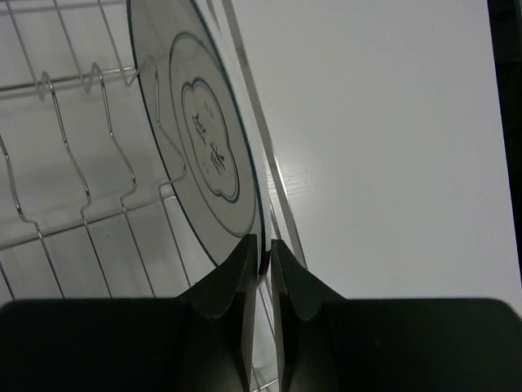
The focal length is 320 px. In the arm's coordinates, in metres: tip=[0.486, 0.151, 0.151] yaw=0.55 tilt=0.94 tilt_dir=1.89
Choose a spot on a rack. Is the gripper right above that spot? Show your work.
Rack: pixel (53, 89)
Going straight down, the gripper lands at: (260, 246)
Error right in the picture: about -0.129 m
Error up in the picture: about 0.117 m
Picture right, in the arm's axes = (cos(yaw), sin(yaw)) = (cos(0.55), sin(0.55)) = (0.853, 0.523)
Picture up, in the arm's axes = (-sin(yaw), cos(yaw)) = (-0.523, 0.853)
Move = error right * picture right + error up * picture up = -0.129 * (0.853, 0.523) + 0.117 * (-0.523, 0.853) = (-0.171, 0.032) m
Goal = tip + move = (0.486, 0.151) + (-0.171, 0.032) = (0.315, 0.183) m
Length of the move = sqrt((-0.171)^2 + 0.032^2) = 0.174 m
Lined up (within 0.02 m)? 0.174 >= 0.02, so no
